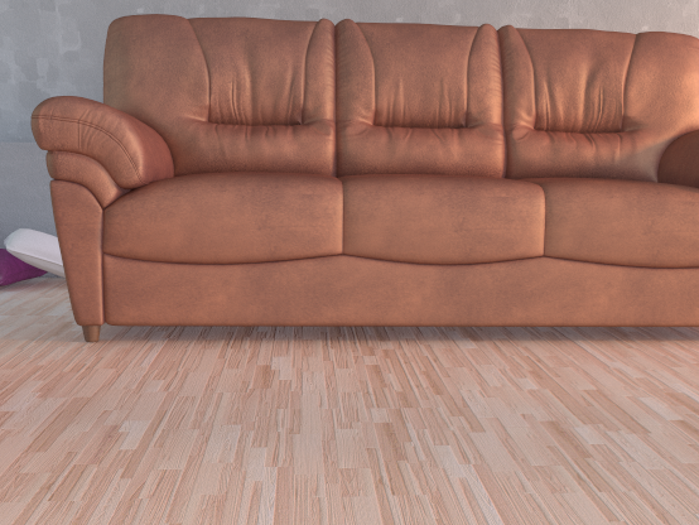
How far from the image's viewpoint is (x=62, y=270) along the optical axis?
4.26 meters

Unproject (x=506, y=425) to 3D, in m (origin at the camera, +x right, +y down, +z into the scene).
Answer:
(0.31, 0.32, 2.17)

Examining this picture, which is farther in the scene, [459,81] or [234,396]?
[459,81]

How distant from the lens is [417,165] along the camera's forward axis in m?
3.63

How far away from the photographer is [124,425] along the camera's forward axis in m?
2.16

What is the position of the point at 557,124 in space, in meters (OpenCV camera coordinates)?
(0.70, -0.47, 3.79)

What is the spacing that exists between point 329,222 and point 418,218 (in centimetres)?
24

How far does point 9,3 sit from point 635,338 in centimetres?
290

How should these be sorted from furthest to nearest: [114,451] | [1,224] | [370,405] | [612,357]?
[1,224] → [612,357] → [370,405] → [114,451]

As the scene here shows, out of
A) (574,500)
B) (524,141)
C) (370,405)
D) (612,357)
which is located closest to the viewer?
(574,500)

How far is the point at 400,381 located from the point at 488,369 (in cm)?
28

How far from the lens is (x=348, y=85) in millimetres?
3735

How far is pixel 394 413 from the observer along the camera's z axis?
2.27 metres

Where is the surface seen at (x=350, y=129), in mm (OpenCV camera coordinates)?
(5, -429, 3680)

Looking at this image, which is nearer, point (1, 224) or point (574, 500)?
point (574, 500)

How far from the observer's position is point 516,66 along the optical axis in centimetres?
378

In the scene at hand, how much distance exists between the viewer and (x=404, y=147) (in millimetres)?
3639

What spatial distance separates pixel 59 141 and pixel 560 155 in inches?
62.2

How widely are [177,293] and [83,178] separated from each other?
1.25 feet

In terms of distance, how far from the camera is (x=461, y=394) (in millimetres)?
2454

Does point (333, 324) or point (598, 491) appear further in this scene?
point (333, 324)

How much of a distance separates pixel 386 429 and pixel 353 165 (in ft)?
5.37

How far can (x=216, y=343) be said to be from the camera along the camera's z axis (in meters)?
3.09
